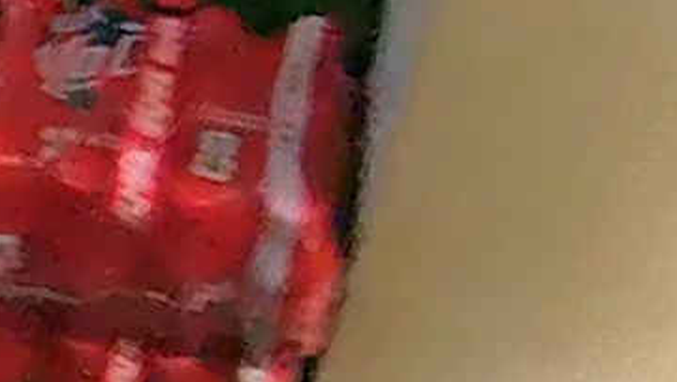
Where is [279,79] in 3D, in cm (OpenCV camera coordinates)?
(-3.6, -6.6, 67.6)

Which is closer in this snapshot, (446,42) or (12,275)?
(446,42)

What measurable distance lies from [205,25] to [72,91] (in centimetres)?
9.4

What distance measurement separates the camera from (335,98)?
68.7 centimetres

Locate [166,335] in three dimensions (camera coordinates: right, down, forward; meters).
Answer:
(-0.111, 0.094, 0.724)

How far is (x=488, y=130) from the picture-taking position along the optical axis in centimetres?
60.1

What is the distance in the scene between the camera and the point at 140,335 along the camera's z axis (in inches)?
28.70

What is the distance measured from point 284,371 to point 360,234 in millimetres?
130

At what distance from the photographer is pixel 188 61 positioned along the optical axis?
2.191 ft

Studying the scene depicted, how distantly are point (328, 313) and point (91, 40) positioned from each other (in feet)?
0.731

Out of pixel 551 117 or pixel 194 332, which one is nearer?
pixel 551 117

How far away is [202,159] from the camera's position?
63.8 centimetres

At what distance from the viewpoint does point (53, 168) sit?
0.622 meters

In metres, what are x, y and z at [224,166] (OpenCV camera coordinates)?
(-0.065, -0.014, 0.643)

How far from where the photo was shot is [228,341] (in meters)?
0.728

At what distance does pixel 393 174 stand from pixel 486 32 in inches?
4.68

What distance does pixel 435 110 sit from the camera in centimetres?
59.4

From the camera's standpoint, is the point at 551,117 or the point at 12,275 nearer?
the point at 551,117

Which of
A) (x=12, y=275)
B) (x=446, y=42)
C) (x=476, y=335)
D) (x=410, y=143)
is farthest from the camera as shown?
(x=476, y=335)

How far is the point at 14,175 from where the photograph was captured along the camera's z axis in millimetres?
619

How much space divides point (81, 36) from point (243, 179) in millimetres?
138

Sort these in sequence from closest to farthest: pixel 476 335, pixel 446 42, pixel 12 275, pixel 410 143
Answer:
1. pixel 446 42
2. pixel 410 143
3. pixel 12 275
4. pixel 476 335

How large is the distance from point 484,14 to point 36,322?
373 millimetres
